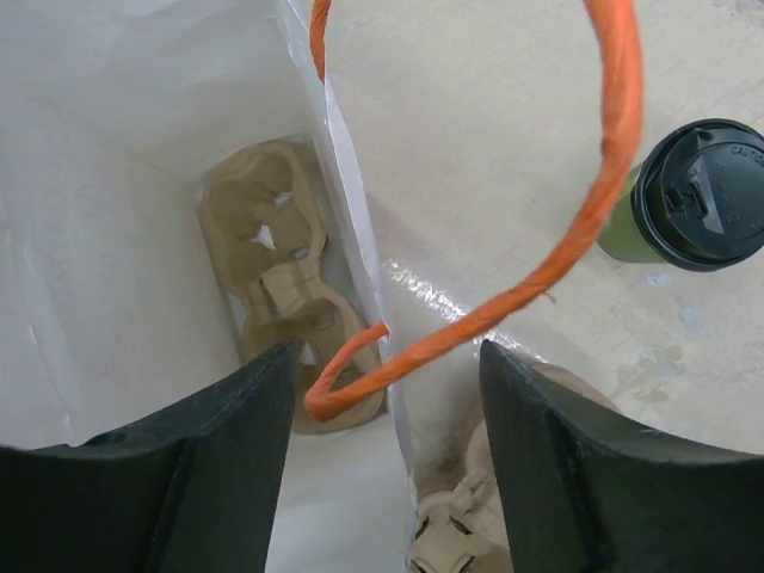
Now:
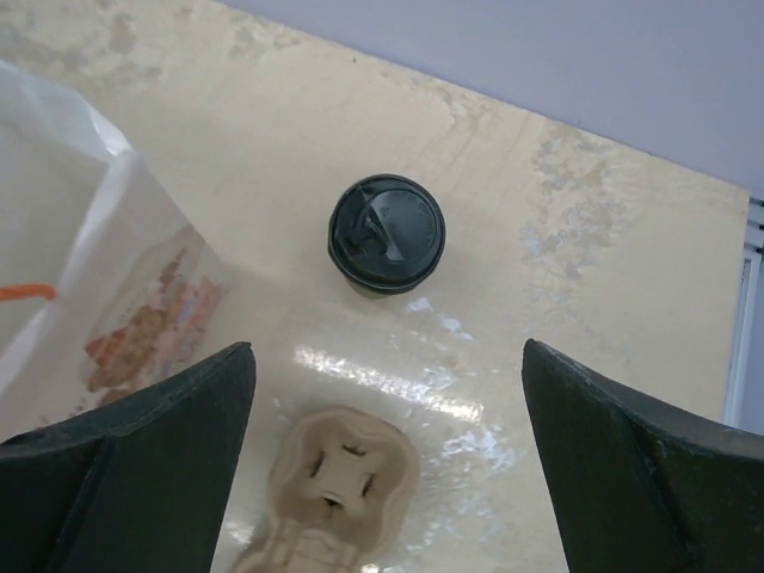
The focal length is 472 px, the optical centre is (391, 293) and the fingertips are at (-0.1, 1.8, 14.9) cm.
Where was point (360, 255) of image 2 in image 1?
[679, 214]
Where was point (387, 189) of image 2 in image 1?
[731, 141]
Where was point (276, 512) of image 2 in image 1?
[475, 461]
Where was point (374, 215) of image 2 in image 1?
[700, 169]
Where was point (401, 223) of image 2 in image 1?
[734, 189]
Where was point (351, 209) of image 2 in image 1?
[681, 154]
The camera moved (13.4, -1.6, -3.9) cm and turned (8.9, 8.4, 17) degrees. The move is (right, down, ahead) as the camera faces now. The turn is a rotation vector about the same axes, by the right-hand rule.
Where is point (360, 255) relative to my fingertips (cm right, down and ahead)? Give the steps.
Same point in image 1: (679, 214)
Lens distortion: small
Without the rotation = (679, 214) rotated by (-8.9, -8.4, -17) degrees = (565, 227)
Parallax in x = 565 − 360 = 205 px
Pixels from centre = 565 − 391 = 174 px
Depth = (focal length × move right − pixels from centre × move ahead) ÷ parallax = (472 × 13.4 − 174 × (-3.9)) ÷ 205 = (6324.8 − (-678.6)) ÷ 205 = 7003.4 ÷ 205 = 34.2 cm
Right of the camera = (x − centre x) × depth ÷ focal length = (360 − 391) × 34.2 ÷ 472 = -2.2 cm
Down from the camera = (y − centre y) × depth ÷ focal length = (255 − 293) × 34.2 ÷ 472 = -2.8 cm
From the fingertips = (right, down, depth) − fingertips = (-2.2, -2.8, 34.2) − (-0.1, 1.8, 14.9) = (-2.1, -4.6, 19.3) cm
If I closed now, would that point be between the fingertips? no
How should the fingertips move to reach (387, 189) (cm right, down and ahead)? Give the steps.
Same point in image 1: (731, 141)
Lens distortion: small
Without the rotation = (731, 141) rotated by (-8.9, -8.4, -17) degrees = (583, 156)
Parallax in x = 583 − 387 = 196 px
Pixels from centre = 583 − 391 = 192 px
Depth = (focal length × move right − pixels from centre × move ahead) ÷ parallax = (472 × 13.4 − 192 × (-3.9)) ÷ 196 = (6324.8 − (-748.8)) ÷ 196 = 7073.6 ÷ 196 = 36.1 cm
Right of the camera = (x − centre x) × depth ÷ focal length = (387 − 391) × 36.1 ÷ 472 = -0.3 cm
Down from the camera = (y − centre y) × depth ÷ focal length = (189 − 293) × 36.1 ÷ 472 = -8.0 cm
From the fingertips = (right, down, depth) − fingertips = (-0.3, -8.0, 36.1) − (-0.1, 1.8, 14.9) = (-0.2, -9.8, 21.2) cm
If I closed now, would that point be between the fingertips? no
